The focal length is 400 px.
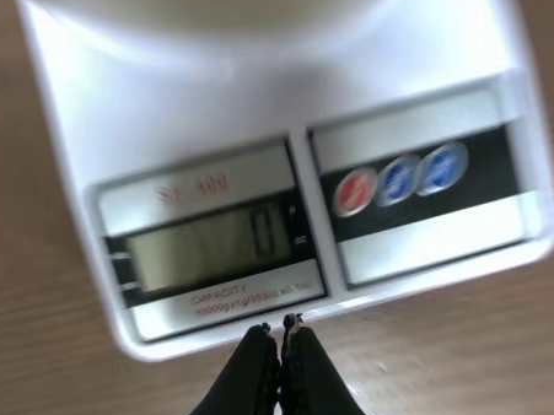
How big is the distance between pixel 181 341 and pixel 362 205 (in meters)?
0.079

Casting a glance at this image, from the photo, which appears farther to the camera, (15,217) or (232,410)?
(15,217)

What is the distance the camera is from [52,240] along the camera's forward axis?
14.8 centimetres

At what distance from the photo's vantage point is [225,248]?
0.132 meters

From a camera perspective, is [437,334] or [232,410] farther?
[437,334]

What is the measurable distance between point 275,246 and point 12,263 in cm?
9.9

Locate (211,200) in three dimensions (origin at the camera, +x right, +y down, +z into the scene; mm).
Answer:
(-21, -2, 131)

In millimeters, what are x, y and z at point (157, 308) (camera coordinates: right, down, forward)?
(-40, 34, 134)

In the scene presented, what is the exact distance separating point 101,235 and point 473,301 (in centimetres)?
13.2

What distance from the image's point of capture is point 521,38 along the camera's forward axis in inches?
5.84

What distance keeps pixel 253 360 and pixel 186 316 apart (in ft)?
0.212

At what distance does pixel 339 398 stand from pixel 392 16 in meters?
0.119

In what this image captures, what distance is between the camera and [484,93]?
0.131m

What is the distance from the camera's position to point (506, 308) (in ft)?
0.470

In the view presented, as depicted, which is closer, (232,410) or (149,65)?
(232,410)

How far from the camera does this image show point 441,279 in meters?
0.139

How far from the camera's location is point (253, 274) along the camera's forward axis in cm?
13.3

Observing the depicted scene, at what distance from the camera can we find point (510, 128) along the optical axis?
132mm

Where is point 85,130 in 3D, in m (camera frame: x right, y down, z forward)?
(-0.063, -0.025, 0.133)

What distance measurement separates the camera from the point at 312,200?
132mm

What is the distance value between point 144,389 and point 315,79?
0.409 ft
